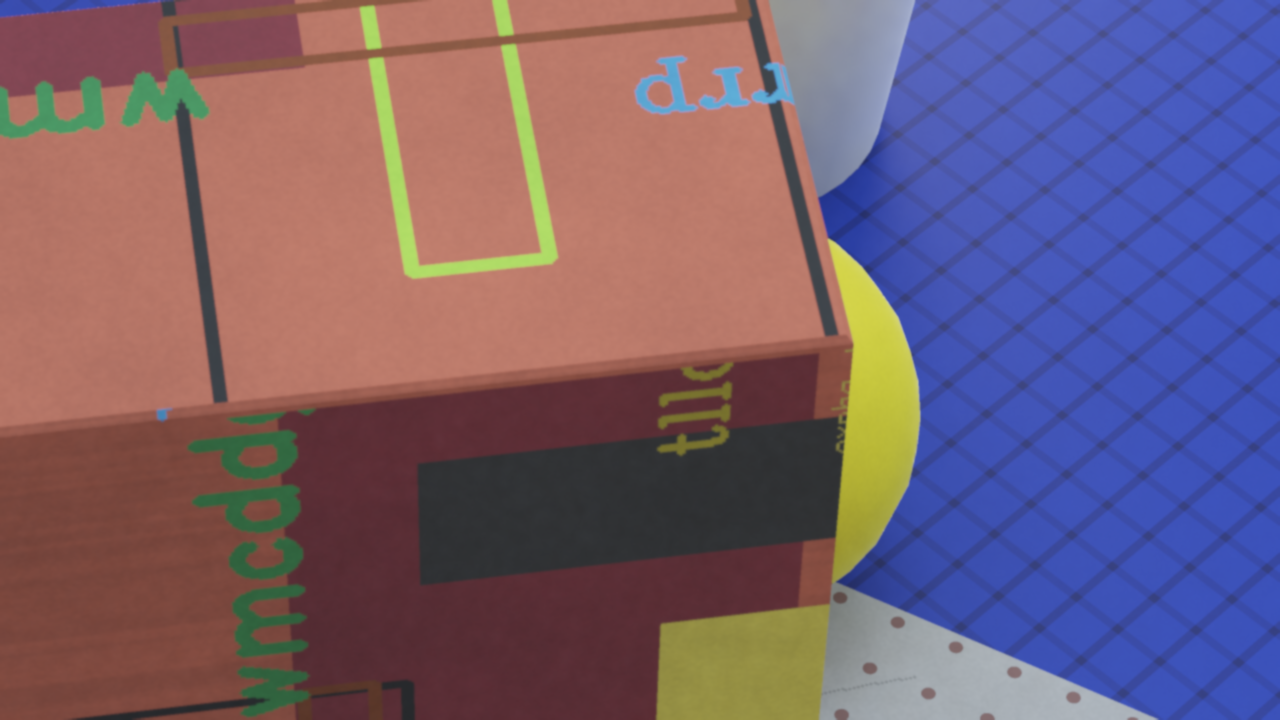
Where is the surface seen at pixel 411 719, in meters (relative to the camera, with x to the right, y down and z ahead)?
(-0.027, 0.043, 0.539)

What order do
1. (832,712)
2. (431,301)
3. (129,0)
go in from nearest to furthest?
1. (431,301)
2. (832,712)
3. (129,0)

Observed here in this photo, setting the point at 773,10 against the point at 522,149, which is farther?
the point at 773,10

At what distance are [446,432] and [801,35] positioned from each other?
25.9 centimetres

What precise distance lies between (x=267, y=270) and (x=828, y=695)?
239 mm

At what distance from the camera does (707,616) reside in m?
0.53

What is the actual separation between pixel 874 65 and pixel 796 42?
0.03 m

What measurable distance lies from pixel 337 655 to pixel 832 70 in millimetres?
254

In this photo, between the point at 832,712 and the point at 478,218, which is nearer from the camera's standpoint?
the point at 478,218

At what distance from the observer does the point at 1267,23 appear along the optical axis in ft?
2.69

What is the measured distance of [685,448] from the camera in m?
0.51

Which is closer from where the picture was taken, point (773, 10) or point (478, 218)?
point (478, 218)

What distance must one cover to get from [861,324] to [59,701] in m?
0.20

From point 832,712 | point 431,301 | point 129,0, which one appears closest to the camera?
point 431,301

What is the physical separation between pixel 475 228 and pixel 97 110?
0.05 m

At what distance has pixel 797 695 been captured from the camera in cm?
54.8

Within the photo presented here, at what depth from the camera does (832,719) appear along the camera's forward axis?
0.72 metres

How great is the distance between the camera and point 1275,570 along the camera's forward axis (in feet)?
2.43

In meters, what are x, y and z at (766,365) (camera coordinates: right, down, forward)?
(0.014, 0.001, 0.499)

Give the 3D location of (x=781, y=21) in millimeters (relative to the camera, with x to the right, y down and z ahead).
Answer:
(23, -55, 741)

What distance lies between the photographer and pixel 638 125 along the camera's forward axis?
517 mm

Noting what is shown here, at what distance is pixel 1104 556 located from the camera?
741 millimetres

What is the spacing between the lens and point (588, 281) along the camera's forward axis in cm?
50.2
